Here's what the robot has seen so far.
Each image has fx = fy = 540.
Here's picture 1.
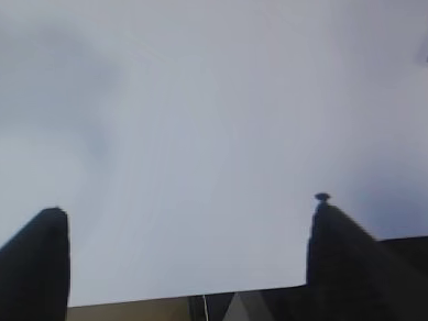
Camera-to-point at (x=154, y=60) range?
0.351m

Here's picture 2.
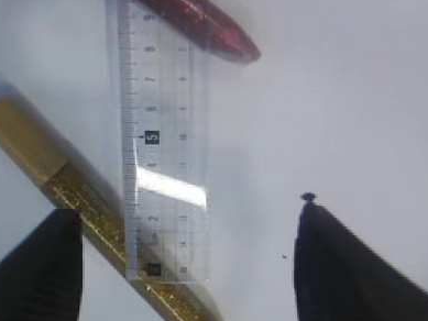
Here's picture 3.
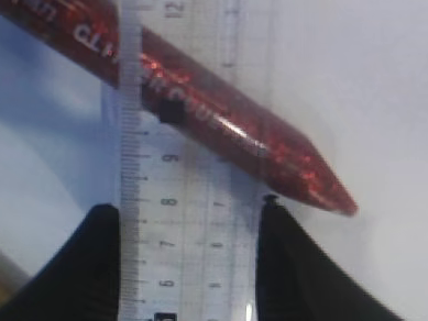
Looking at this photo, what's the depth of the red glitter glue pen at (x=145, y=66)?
0.105m

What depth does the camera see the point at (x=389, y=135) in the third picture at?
0.124m

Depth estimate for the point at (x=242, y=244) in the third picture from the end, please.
0.364m

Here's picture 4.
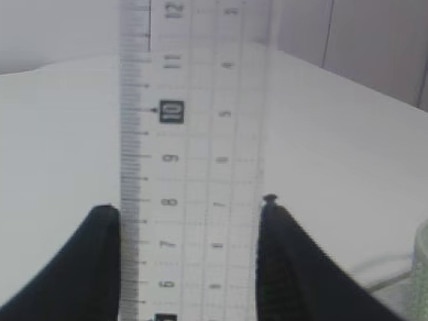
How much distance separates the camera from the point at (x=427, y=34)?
1.202m

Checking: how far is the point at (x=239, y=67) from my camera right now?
0.111m

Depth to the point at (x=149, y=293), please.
0.133m

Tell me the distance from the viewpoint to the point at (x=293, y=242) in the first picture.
0.366m

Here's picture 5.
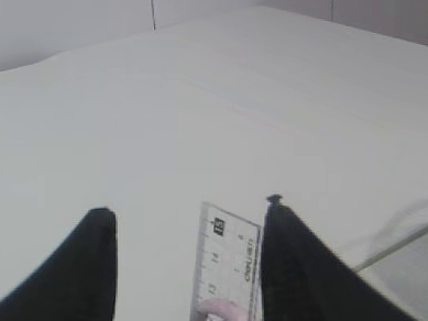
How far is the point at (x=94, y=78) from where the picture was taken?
0.686m

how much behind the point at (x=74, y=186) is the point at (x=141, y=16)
0.365m

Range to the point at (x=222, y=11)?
0.909m

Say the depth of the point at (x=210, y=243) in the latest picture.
0.162m

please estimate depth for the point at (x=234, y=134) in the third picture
0.111m

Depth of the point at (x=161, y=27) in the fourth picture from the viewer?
0.106m

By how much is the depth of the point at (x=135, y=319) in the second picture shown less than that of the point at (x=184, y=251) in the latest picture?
0.164m

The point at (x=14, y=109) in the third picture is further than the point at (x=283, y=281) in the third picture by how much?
0.022m

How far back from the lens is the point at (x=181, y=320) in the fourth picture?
0.137m

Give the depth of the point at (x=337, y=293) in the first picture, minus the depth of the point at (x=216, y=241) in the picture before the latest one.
-0.023m

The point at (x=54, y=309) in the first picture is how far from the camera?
0.110m

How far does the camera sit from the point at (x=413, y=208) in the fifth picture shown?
0.420m

